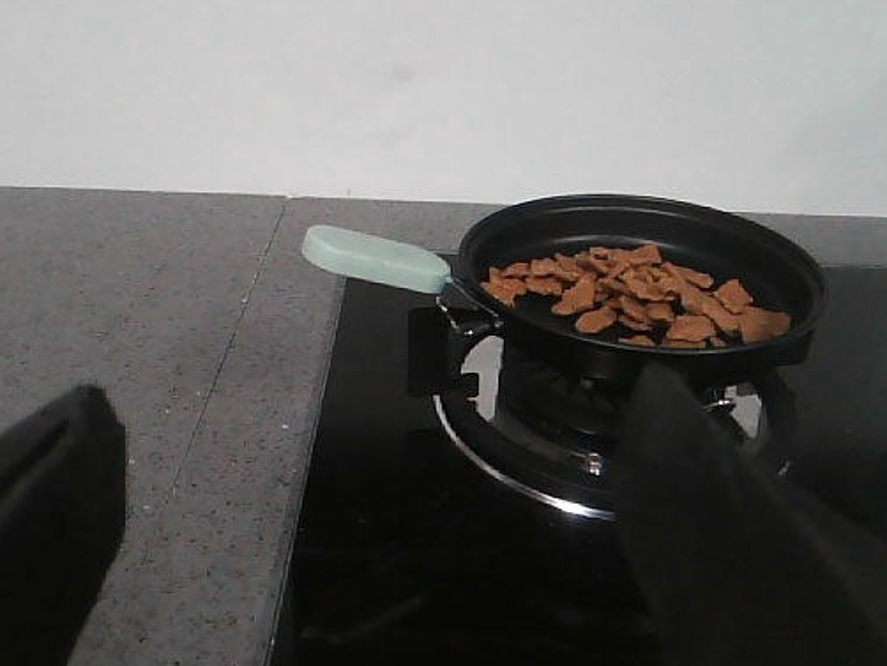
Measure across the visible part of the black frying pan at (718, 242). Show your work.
Actual size ≈ 19.7 cm
Edge pixels: (386, 283), (825, 293)
Apparent size = √((825 - 386)² + (293 - 283)²) = 439 px
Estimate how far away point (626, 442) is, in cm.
11.4
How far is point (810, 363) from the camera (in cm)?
49.7
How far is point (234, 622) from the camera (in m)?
0.331
